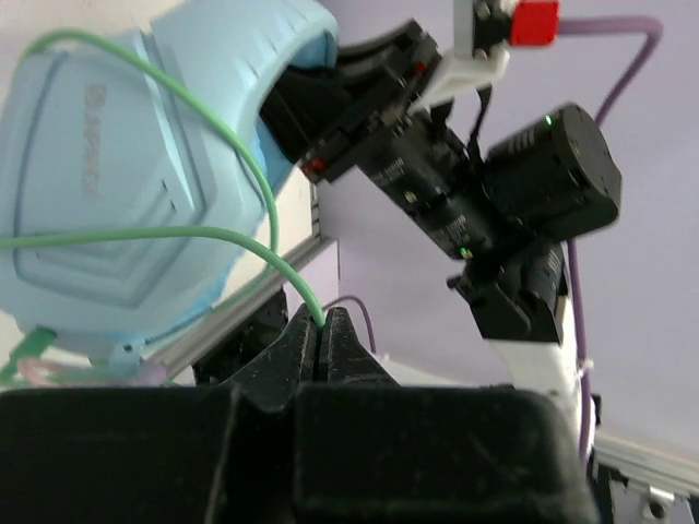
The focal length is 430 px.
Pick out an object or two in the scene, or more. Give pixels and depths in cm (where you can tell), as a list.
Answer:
- earcup (120,186): 15.3 cm
- thin pale green cable (175,234)

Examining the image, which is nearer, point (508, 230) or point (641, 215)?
point (508, 230)

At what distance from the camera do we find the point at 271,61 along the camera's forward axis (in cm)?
16.4

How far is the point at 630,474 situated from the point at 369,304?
0.574 metres

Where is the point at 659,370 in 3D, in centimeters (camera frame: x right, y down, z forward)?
(50.9, 16.7, 67.9)

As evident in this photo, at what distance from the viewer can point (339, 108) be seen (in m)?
0.245

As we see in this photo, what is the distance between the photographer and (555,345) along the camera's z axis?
1.031ft

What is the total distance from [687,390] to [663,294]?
0.624 ft

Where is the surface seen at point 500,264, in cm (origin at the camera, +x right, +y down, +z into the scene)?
(11.4, -0.1, 30.5)

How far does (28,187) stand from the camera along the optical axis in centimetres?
15.4

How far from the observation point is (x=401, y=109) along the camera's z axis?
0.785 feet

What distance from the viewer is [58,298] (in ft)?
0.563

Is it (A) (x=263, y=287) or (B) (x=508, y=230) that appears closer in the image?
(B) (x=508, y=230)

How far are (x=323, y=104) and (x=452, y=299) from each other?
0.615m

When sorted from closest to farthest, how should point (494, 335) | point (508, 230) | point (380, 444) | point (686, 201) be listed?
point (380, 444), point (508, 230), point (494, 335), point (686, 201)

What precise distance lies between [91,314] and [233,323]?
425 mm

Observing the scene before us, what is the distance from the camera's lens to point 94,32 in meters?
0.351

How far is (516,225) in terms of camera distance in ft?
0.966
